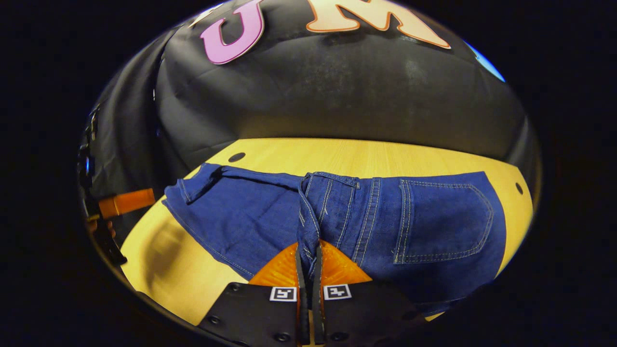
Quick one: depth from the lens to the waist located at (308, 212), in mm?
158mm.

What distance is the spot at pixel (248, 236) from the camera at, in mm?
174mm.

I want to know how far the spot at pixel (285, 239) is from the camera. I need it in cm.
16.5cm.

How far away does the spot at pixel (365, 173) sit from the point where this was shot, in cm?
26.0cm.

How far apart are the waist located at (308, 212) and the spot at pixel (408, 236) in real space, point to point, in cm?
10.7cm.

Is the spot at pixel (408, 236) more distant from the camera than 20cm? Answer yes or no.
No.

